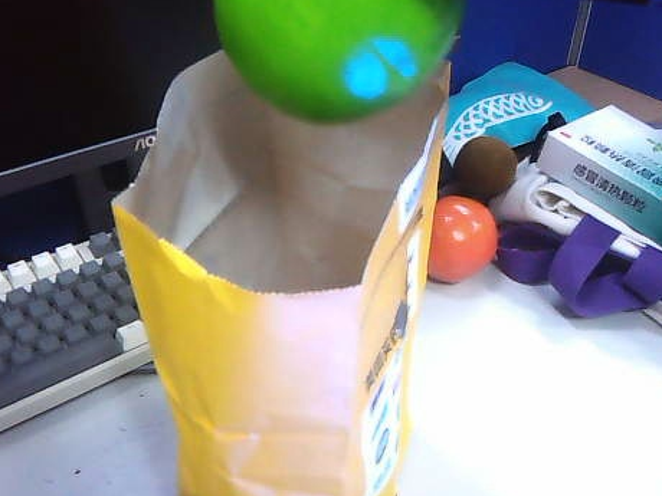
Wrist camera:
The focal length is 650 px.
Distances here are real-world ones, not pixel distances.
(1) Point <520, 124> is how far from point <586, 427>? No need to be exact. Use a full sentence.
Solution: From point <586, 427> to point <520, 124> it is 358 mm.
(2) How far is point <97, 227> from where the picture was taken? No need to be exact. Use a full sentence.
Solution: The scene depth at point <97, 227> is 587 mm.
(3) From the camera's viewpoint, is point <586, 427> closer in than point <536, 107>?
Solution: yep
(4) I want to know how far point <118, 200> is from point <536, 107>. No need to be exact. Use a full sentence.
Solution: A string stretched from point <118, 200> to point <536, 107> would measure 614 mm.
